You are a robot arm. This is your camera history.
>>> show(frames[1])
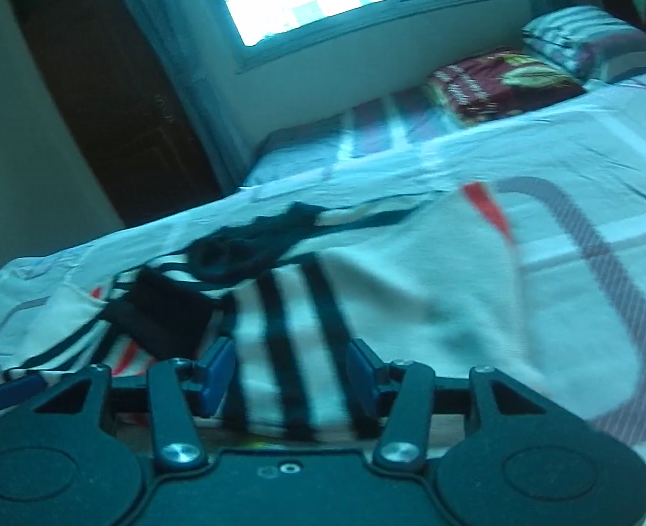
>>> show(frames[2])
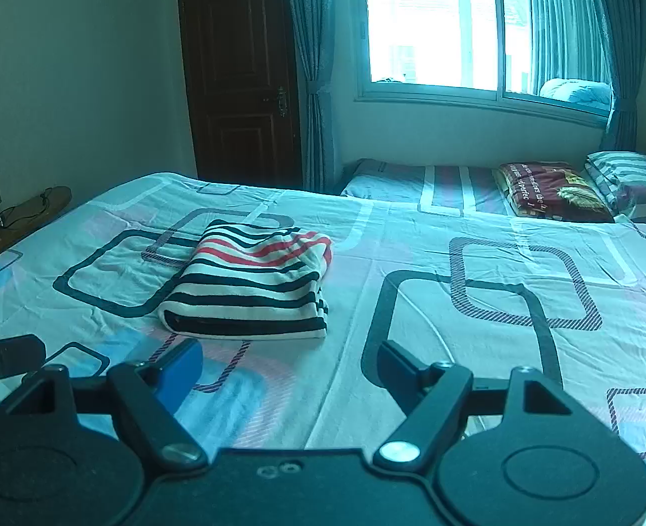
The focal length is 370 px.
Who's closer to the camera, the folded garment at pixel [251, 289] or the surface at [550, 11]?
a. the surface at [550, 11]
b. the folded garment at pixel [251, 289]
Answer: b
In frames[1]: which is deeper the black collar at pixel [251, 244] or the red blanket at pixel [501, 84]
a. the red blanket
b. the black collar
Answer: a
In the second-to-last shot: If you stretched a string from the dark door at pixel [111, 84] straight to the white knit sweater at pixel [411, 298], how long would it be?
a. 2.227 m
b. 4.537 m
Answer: a
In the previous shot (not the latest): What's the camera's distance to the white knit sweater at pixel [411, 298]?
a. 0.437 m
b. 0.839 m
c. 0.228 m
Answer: c
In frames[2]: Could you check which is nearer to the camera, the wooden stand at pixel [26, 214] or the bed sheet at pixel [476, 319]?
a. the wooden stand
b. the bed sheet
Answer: b
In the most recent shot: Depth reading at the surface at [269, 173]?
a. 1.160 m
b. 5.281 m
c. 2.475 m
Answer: c
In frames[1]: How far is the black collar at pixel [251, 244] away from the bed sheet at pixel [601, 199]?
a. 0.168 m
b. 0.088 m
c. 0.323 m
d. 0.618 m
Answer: c
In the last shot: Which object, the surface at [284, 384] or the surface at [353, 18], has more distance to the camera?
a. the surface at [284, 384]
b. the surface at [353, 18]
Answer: b
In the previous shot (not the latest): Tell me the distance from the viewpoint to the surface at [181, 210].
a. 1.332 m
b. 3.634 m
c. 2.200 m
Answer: c
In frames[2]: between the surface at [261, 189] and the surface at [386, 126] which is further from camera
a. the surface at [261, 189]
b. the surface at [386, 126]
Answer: b
